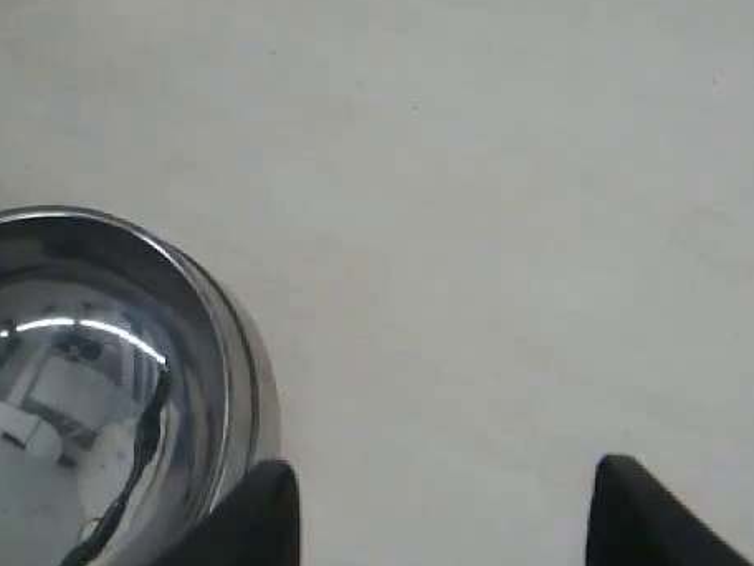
the steel bowls at [71, 432] lateral side vs the fingertips: Left.
the steel bowls at [71, 432] forward distance from tips along the tool axis: 0.137 m.
